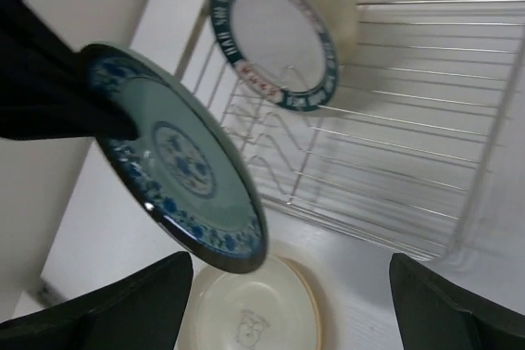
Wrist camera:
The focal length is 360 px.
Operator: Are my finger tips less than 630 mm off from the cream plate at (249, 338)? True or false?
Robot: True
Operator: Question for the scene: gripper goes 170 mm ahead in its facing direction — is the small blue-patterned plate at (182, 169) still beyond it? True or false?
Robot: False
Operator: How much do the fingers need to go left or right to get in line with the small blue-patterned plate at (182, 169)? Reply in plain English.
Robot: It's 71 mm to the left.
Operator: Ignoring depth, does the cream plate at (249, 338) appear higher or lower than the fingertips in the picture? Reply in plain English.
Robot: In the picture, the cream plate at (249, 338) appears lower than the fingertips.
